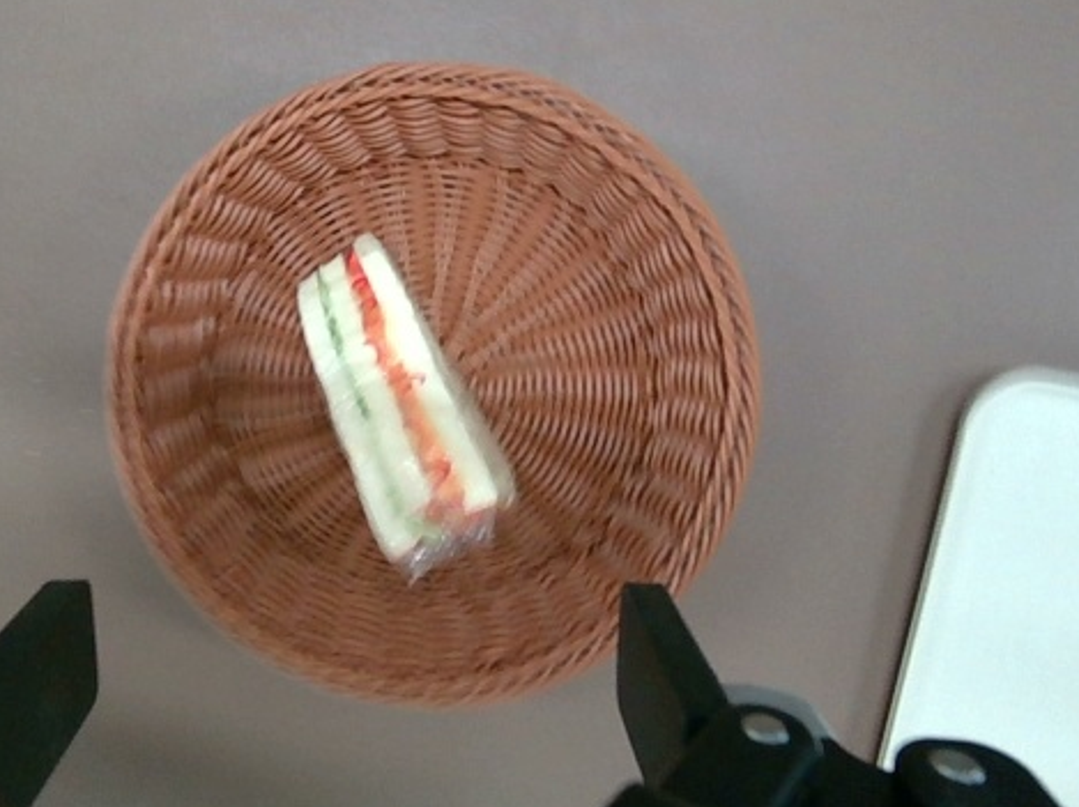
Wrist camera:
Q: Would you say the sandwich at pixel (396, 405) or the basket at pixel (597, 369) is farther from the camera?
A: basket
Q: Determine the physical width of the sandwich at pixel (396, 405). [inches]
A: 2.1
